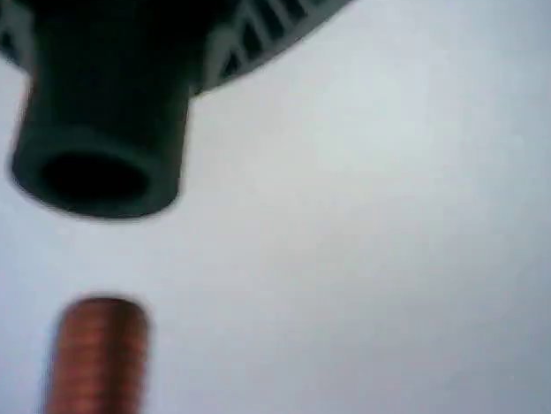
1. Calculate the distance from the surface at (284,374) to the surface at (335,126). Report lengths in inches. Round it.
Approximately 8 inches.
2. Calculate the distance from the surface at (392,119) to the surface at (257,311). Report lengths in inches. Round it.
Approximately 8 inches.
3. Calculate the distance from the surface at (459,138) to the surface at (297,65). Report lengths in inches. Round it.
Approximately 6 inches.
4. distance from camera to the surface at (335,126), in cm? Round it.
Looks like 33 centimetres.
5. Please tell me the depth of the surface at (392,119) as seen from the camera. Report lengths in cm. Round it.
Somewhere near 33 centimetres.
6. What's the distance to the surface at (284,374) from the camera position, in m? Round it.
Around 0.22 metres.
